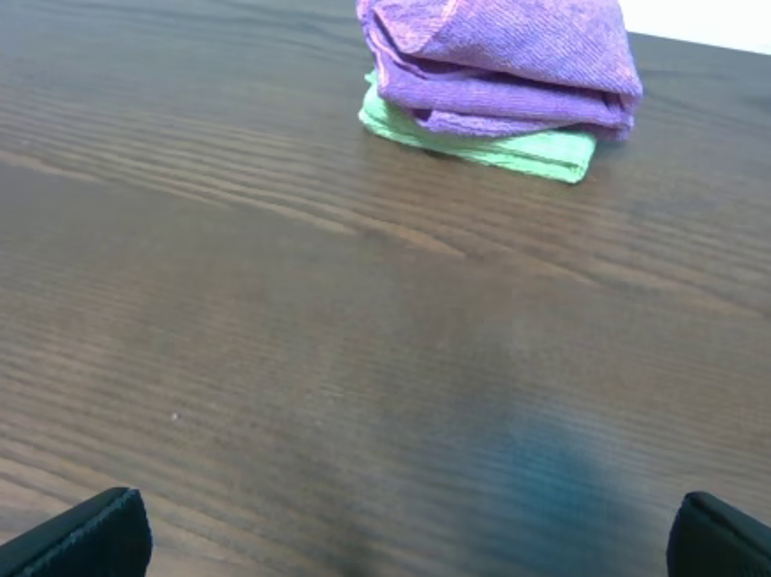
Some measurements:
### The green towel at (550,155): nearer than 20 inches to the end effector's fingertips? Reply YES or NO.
YES

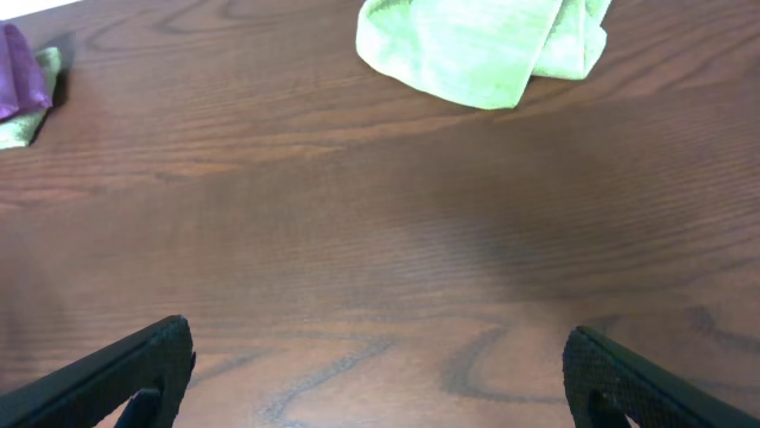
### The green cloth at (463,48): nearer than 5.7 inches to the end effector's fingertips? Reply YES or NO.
NO

